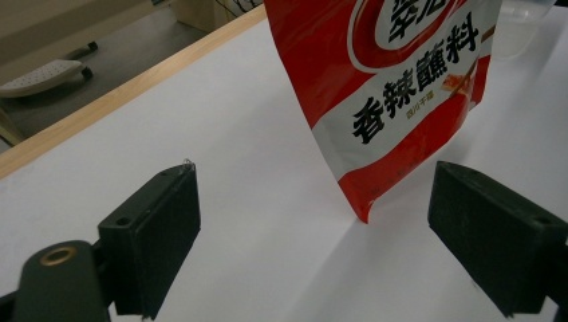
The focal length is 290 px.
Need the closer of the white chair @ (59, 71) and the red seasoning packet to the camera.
Weighing the white chair @ (59, 71) against the red seasoning packet for camera distance, the nearer is the red seasoning packet.
